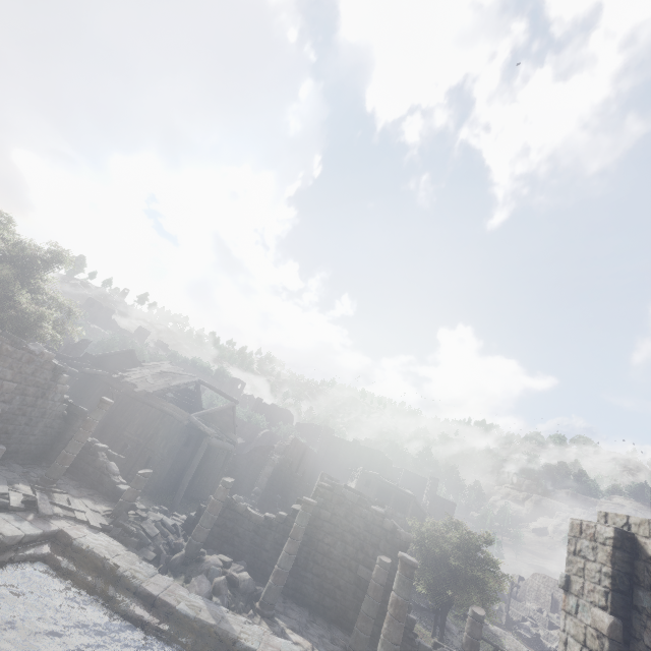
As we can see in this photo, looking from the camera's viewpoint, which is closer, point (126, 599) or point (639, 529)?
point (639, 529)

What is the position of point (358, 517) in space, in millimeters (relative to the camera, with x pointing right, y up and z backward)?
(1554, -9011, -15297)

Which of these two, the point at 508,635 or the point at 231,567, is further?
the point at 508,635

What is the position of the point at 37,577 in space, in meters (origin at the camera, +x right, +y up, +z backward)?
(-7.66, -6.69, -8.65)

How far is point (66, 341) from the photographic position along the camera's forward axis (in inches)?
1769

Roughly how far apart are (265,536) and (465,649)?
8.56m

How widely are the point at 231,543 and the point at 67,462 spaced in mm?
7931

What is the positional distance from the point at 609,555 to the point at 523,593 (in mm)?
61635

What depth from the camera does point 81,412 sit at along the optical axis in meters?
16.9

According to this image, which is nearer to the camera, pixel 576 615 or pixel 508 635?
pixel 576 615

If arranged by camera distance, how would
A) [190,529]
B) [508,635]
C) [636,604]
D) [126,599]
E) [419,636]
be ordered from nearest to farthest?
[636,604] < [126,599] < [190,529] < [419,636] < [508,635]

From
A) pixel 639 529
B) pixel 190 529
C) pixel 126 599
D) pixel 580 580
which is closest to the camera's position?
pixel 639 529

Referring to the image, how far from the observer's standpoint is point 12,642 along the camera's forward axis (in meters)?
6.50

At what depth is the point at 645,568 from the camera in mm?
5918

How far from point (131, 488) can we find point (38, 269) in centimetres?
1730

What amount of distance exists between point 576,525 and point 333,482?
1096 centimetres

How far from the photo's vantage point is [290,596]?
46.0ft

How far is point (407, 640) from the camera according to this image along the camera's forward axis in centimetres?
1346

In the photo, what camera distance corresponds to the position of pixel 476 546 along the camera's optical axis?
23516 millimetres

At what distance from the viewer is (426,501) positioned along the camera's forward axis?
54.7 meters

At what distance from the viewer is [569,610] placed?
21.9 ft

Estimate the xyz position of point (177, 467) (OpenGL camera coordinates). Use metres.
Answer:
(-11.14, -10.68, -24.50)

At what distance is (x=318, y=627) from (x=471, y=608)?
5798 millimetres
